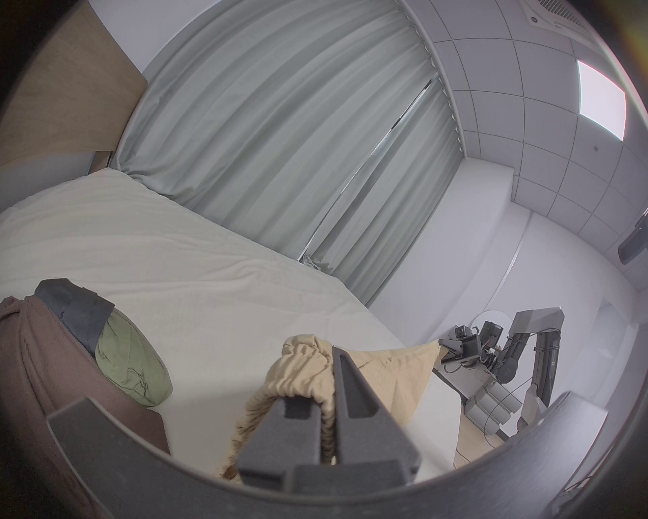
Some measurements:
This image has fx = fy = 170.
camera distance difference point (x=304, y=212) vs point (x=196, y=227) ... 0.535 meters
point (x=259, y=362) observed depth ... 0.342 meters
proximity winner point (x=177, y=191) vs point (x=428, y=135) ... point (x=177, y=191)
range point (x=259, y=362) to point (x=428, y=135) ... 2.259 meters
sensor-to-point (x=310, y=263) distance ... 1.510 meters
distance camera to point (x=165, y=257) ... 0.399 meters
